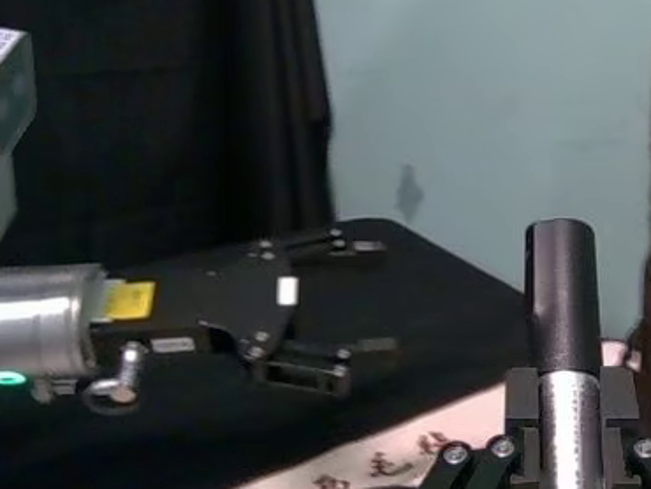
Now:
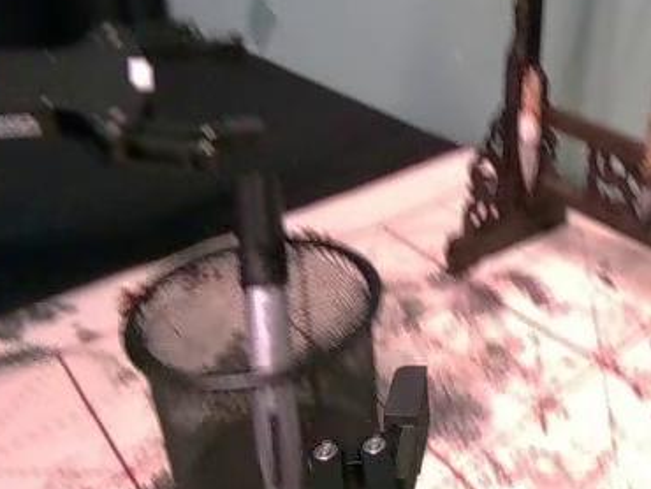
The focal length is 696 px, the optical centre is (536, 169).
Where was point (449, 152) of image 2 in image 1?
hidden
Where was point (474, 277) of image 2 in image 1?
hidden
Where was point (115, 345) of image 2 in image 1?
out of view
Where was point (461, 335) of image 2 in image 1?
out of view
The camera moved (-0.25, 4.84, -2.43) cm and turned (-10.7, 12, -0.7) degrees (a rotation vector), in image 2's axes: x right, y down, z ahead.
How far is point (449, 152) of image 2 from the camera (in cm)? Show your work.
Same point in image 1: hidden, so can't triangulate
Depth ≈ 64.0 cm
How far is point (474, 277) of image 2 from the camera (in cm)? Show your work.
Same point in image 1: hidden, so can't triangulate
Depth ≈ 47.2 cm
